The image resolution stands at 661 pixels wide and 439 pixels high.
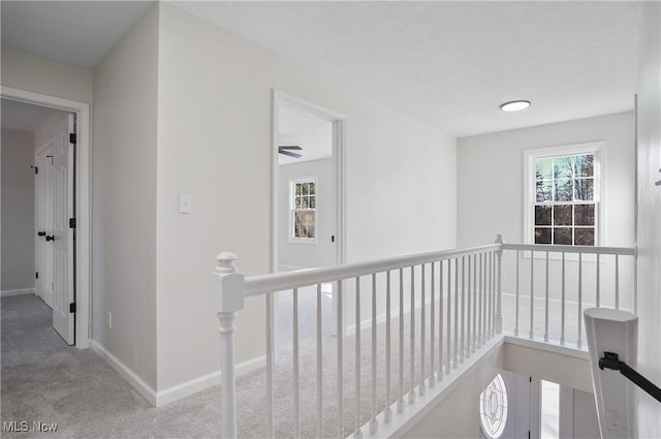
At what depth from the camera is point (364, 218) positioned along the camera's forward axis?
11.6 ft

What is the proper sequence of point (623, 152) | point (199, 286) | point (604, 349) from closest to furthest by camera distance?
point (604, 349)
point (199, 286)
point (623, 152)

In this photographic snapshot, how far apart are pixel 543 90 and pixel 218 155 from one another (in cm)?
316

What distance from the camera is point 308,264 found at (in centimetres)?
719

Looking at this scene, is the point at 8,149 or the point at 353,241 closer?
the point at 353,241

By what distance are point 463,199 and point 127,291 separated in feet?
15.1

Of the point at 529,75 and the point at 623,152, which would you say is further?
the point at 623,152

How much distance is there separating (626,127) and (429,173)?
7.42 feet

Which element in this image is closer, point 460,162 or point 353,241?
point 353,241

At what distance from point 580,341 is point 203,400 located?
2865mm

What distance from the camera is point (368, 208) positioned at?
3592mm

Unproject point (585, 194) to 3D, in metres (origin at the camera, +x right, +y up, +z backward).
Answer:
(3.24, 0.32, -4.40)

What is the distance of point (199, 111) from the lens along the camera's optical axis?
2203 mm

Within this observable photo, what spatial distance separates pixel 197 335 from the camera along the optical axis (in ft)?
7.22

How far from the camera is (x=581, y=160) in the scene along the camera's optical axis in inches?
174

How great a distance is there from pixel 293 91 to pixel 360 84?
30.8 inches

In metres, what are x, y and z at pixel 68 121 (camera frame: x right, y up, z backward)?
(-2.24, 0.84, -2.96)

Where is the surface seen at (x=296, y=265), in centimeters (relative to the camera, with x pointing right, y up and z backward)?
(-72, -99, -738)

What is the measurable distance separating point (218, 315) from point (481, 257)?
2320 mm

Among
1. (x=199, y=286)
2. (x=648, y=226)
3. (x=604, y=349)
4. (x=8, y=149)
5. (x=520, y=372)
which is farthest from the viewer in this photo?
(x=8, y=149)

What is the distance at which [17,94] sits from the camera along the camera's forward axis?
2576mm

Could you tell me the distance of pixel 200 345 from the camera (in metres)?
2.21

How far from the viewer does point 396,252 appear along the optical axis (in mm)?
4000
